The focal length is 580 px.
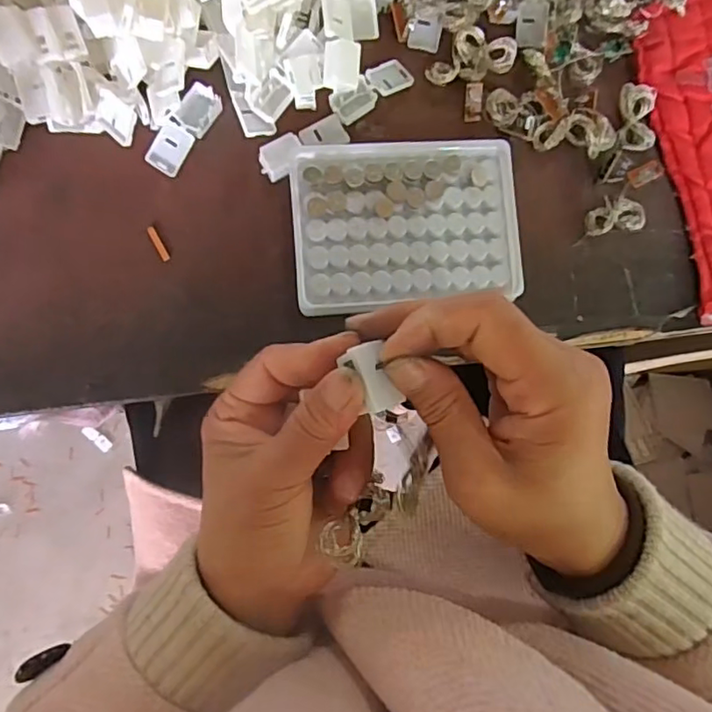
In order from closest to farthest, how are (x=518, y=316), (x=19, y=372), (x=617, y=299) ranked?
1. (x=518, y=316)
2. (x=19, y=372)
3. (x=617, y=299)

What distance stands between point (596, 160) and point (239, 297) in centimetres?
24.2

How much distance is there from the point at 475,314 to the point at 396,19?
0.25 meters

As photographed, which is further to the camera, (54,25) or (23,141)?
(23,141)

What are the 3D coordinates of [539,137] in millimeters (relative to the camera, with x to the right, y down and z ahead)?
(116, -138, 367)

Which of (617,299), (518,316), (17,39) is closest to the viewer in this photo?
(518,316)

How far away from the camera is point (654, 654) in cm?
25.1

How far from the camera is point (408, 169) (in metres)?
0.34

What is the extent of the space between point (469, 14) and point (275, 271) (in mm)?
195

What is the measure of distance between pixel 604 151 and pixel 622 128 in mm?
22

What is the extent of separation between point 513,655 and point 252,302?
23.1cm

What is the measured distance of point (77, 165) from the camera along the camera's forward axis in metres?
0.34

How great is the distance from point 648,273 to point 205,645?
32.8cm

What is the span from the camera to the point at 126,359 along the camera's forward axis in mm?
336

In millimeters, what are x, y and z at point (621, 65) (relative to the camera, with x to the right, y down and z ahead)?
(172, -189, 379)

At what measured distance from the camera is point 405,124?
1.202 ft

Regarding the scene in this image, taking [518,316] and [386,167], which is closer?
[518,316]

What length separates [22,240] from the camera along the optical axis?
335 mm

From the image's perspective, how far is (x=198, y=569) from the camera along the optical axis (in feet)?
0.83

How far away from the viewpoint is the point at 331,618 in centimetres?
26.5

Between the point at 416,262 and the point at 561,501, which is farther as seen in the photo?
the point at 416,262

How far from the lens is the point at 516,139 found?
1.196ft

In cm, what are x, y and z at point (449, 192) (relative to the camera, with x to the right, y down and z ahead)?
(5.5, -9.6, 34.4)
